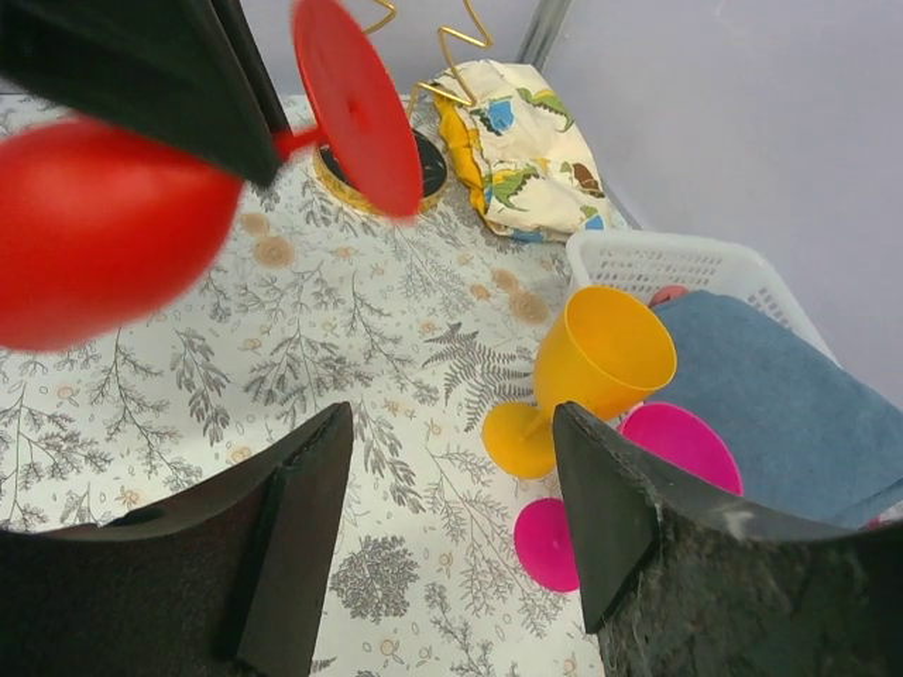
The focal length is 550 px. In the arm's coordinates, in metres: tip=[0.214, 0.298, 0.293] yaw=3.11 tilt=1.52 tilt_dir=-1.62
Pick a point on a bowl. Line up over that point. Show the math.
Bowl: at (100, 232)
Where the gripper would land: (327, 618)
Error right in the image ≈ -0.115 m
Error up in the image ≈ 0.064 m
Image right, in the arm's axes = (cos(yaw), sin(yaw)) = (cos(3.11), sin(3.11)) = (-1.000, 0.032)
Image up, in the arm's axes = (-sin(yaw), cos(yaw)) = (-0.032, -1.000)
Move = error right × image right + error up × image up = -0.115 × (-1.000, 0.032) + 0.064 × (-0.032, -1.000) = (0.113, -0.068) m
New position = tip + move = (0.214, 0.298) + (0.113, -0.068) = (0.327, 0.230) m
Length of the move = √(0.113² + (-0.068)²) = 0.132 m
Lined up to begin with (within 0.02 m)? 0.132 ≥ 0.02, so no
